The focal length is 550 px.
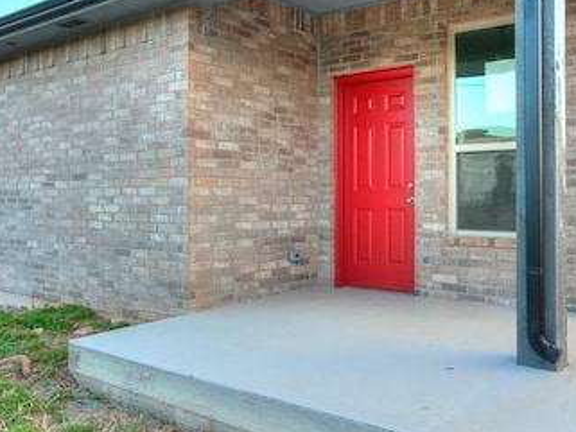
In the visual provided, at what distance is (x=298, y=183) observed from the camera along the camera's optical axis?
5654 mm

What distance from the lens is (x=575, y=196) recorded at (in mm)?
4133

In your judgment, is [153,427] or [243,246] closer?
[153,427]

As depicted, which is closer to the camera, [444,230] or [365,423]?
[365,423]

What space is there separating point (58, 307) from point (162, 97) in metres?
2.59

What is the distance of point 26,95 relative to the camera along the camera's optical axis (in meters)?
6.35

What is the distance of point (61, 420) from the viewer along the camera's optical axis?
11.0ft

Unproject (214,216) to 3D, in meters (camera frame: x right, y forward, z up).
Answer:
(-0.64, 4.91, 0.01)

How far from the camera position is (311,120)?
5.73 metres

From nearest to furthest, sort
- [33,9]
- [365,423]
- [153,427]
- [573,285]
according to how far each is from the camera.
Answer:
[365,423], [153,427], [573,285], [33,9]

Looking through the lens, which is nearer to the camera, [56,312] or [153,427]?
[153,427]

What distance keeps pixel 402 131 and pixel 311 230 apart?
140 centimetres

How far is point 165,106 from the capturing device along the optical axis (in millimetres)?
4841

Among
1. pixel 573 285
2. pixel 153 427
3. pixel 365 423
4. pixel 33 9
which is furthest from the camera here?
pixel 33 9

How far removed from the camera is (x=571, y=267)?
4176 millimetres

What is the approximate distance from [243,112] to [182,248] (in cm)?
137

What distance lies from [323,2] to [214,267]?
2.76 metres

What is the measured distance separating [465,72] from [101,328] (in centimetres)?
400

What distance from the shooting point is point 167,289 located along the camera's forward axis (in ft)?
16.1

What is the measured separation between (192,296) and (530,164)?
117 inches

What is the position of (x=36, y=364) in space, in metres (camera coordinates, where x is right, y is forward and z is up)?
(-1.91, 4.39, -1.12)

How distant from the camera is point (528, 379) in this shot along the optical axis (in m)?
2.86

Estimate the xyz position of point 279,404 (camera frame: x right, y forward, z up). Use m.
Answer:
(-0.04, 2.74, -0.90)
